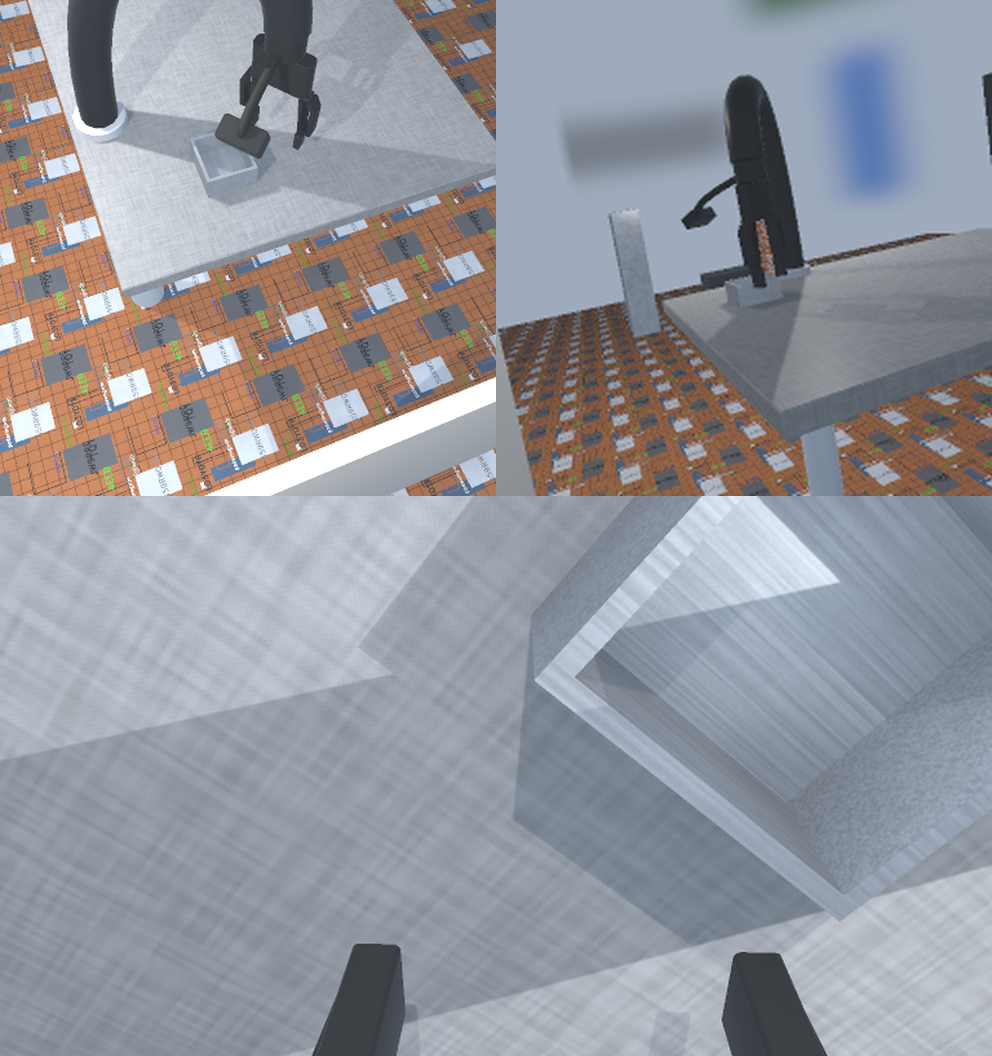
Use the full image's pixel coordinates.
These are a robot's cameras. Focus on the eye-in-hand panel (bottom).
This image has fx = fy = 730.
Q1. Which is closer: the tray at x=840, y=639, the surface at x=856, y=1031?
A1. tray at x=840, y=639

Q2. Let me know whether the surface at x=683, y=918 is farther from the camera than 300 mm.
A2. No.

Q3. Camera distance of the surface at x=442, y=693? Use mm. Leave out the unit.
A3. 185

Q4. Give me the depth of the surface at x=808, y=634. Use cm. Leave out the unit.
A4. 17.1

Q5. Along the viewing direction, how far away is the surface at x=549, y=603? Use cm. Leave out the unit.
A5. 16.5

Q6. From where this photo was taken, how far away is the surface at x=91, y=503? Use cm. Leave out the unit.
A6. 16.5

